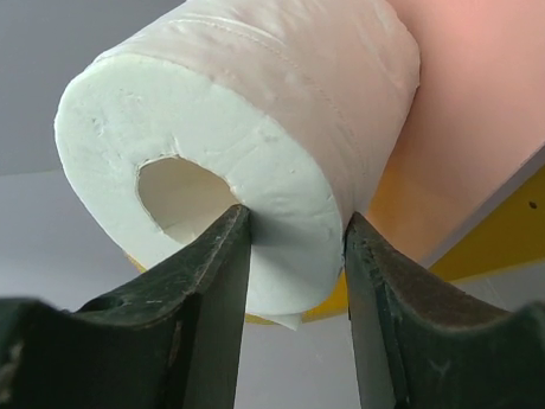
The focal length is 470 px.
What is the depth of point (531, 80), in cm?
14.3
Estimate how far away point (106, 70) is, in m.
0.120
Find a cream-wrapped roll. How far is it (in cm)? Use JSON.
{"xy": [262, 96], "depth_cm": 11.8}
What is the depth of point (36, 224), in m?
0.559
